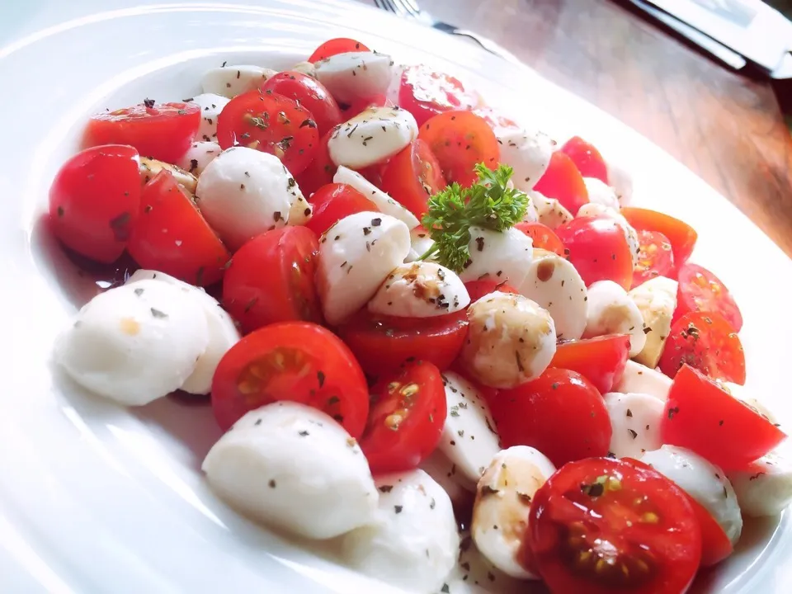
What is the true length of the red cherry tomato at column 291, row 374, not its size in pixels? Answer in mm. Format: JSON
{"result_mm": 26}
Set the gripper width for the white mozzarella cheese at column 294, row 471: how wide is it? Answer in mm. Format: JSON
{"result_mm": 28}
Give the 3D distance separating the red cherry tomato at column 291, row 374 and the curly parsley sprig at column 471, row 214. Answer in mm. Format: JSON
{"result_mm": 57}
